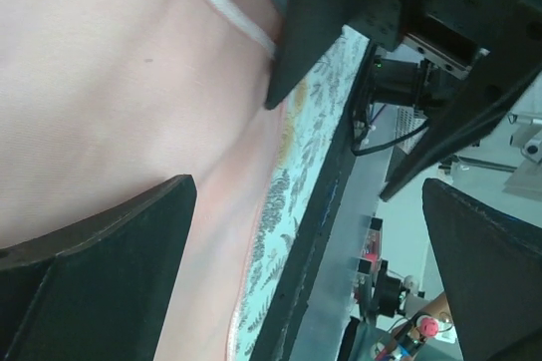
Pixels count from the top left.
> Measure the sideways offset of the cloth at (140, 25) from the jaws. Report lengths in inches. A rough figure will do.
2 in to the left
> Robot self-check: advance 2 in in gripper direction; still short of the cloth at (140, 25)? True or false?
false
